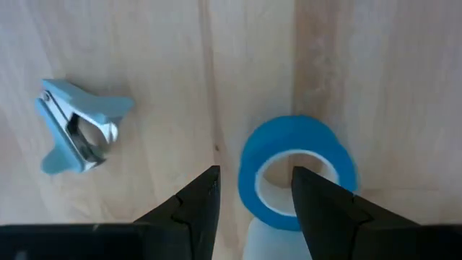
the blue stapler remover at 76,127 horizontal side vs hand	Left.
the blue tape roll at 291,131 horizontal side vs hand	Right.
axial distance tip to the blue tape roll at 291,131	1.8cm.
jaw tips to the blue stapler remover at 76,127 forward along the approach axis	3.3cm.
